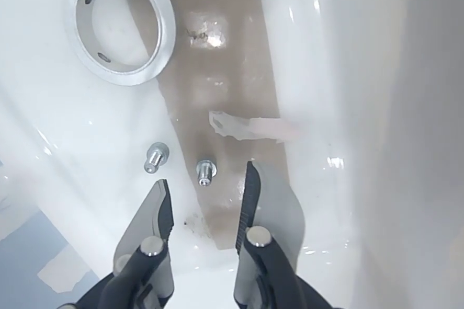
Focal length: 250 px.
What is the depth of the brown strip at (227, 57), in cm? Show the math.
Physical size: about 5.8 cm
Opposite edges: (158, 83), (268, 42)
Apparent size = sqrt((268 - 158)^2 + (83 - 42)^2) = 117 px
Distance = focal length * physical size / apparent size = 250 * 5.8 / 117 = 12.4 cm
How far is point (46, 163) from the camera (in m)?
0.165
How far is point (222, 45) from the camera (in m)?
0.121
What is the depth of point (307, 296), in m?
0.078
